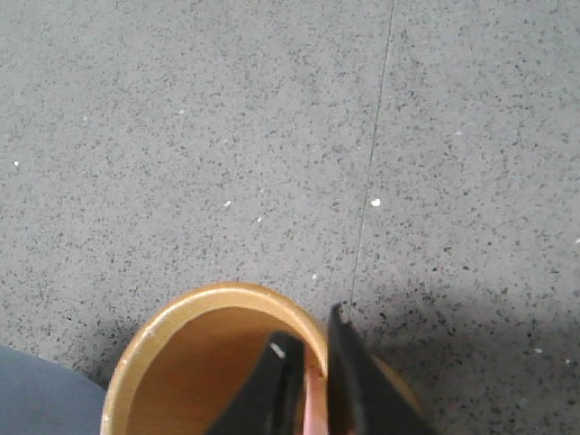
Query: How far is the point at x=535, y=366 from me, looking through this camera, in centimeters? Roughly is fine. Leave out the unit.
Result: 26
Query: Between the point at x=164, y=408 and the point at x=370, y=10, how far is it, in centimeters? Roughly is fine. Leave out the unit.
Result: 30
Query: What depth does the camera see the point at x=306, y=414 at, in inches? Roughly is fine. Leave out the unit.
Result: 4
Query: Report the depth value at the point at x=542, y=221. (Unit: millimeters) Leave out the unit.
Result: 280
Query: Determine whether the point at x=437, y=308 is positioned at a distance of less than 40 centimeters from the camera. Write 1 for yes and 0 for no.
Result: 1
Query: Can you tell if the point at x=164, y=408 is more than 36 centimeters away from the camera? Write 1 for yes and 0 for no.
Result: 0
